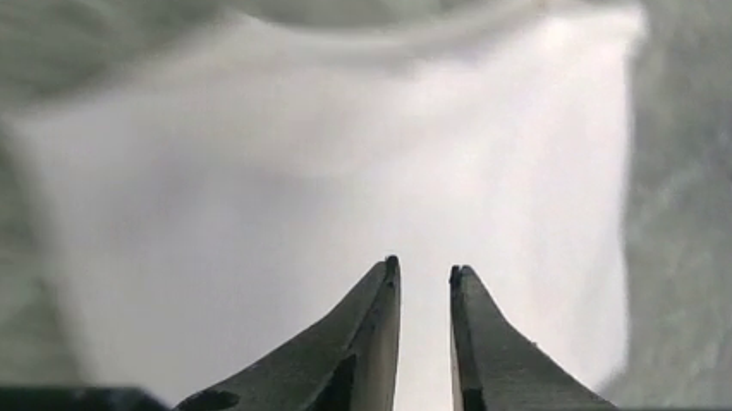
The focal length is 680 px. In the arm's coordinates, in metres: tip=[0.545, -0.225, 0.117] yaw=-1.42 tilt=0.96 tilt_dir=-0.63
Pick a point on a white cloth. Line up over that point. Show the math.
White cloth: at (215, 193)
Going straight down, the gripper lands at: (213, 194)
Error right in the picture ≈ 0.001 m
Error up in the picture ≈ 0.001 m
Picture right, in the arm's axes = (cos(yaw), sin(yaw)) = (cos(-1.42), sin(-1.42)) = (0.150, -0.989)
Picture up, in the arm's axes = (-sin(yaw), cos(yaw)) = (0.989, 0.150)
Move = error right · picture right + error up · picture up = 0.001 · (0.150, -0.989) + 0.001 · (0.989, 0.150) = (0.001, -0.001) m
Target = tip + move = (0.545, -0.225) + (0.001, -0.001) = (0.546, -0.226) m
Length of the move = √(0.001² + (-0.001)²) = 0.001 m
Lined up before the move (within 0.02 m)? 0.001 < 0.02, so yes
